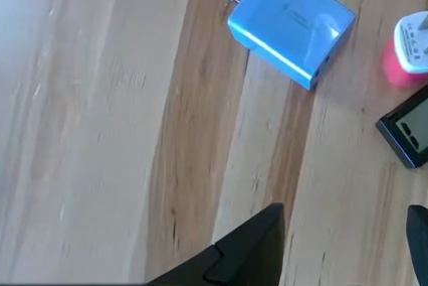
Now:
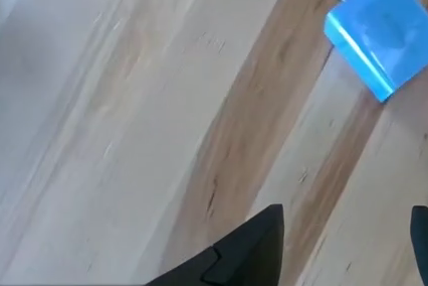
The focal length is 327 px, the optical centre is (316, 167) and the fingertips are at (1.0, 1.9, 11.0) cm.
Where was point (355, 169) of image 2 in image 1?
[303, 163]
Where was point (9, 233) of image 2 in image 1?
out of view
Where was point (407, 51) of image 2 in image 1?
[314, 37]
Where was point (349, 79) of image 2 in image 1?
[273, 78]
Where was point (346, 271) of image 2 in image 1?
[322, 262]
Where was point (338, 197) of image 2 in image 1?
[294, 195]
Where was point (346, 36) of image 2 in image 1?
[253, 38]
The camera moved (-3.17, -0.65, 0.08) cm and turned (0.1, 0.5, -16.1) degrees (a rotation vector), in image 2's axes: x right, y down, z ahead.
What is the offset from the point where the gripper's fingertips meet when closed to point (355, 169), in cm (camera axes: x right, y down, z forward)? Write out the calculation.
Same point in image 1: (303, 163)
Lens distortion: small
Corrected for the turn = (303, 163) rotated by (-0.1, -0.5, 16.1) degrees = (302, 160)
Parallax in x = 302 - 355 = -53 px
Pixels from centre = 302 - 316 = -14 px
Depth = (focal length * move right - pixels from centre * move ahead) / parallax = (327 * (-3.17) - (-14) * 0.08) / (-53) = (-1036.59 - (-1.12)) / (-53) = -1035.47 / (-53) = 19.5 cm
Right of the camera = (x - centre x) * depth / focal length = (355 - 316) * 19.5 / 327 = 2.3 cm
Down from the camera = (y - centre y) * depth / focal length = (169 - 167) * 19.5 / 327 = 0.1 cm
Offset = (right, down, depth) - fingertips = (2.3, 0.1, 19.5) - (1.0, 1.9, 11.0) = (1.3, -1.8, 8.5) cm
Would the fingertips close on that exact spot? no
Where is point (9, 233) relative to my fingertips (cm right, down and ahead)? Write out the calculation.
Same point in image 1: out of view, so can't triangulate
Depth by eye: about 18.6 cm
Right of the camera: about -17.7 cm
Down from the camera: about 3.8 cm
Offset = (right, down, depth) - fingertips = (-17.7, 3.8, 18.6) - (1.0, 1.9, 11.0) = (-18.7, 1.9, 7.6) cm
Would the fingertips close on that exact spot? no
